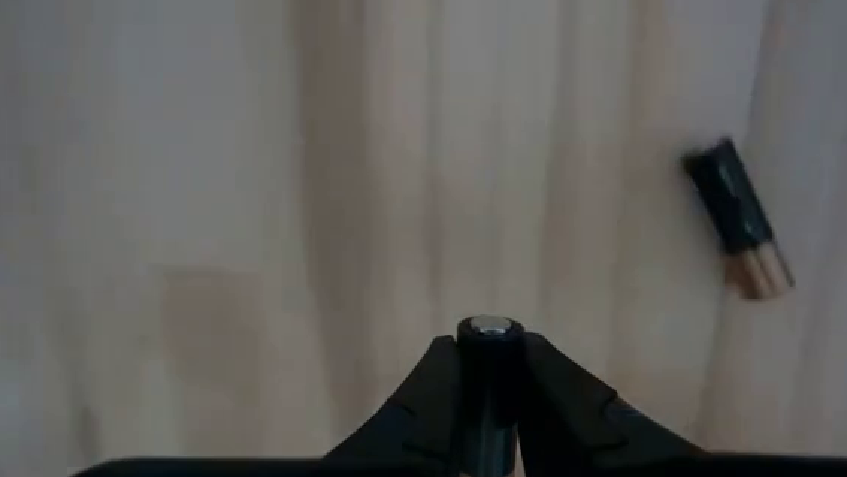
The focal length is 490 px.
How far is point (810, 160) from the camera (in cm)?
14.1
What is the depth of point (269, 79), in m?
0.168
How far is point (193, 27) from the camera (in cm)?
16.9
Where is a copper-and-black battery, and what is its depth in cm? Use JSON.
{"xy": [759, 274], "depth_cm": 14.2}
